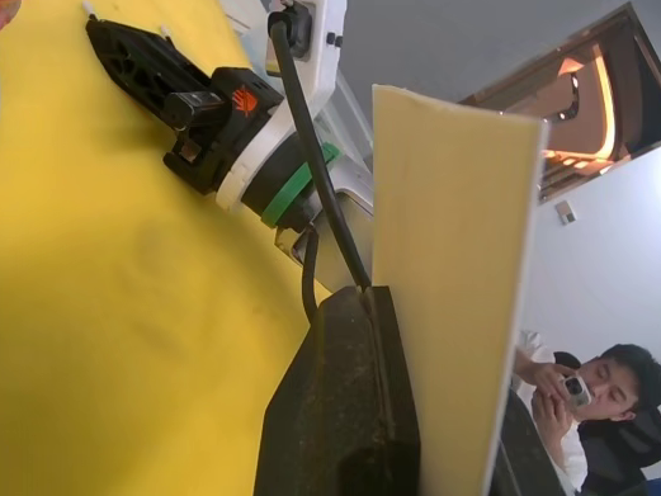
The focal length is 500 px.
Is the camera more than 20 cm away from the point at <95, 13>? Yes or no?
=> Yes
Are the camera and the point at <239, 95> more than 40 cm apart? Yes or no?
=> No
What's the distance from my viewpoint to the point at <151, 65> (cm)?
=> 25.3
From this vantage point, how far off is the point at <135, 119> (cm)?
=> 26.2
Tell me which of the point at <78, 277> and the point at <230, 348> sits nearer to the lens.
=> point at <78, 277>
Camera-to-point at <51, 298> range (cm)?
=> 16.6
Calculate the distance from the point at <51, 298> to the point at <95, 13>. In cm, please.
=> 18.6
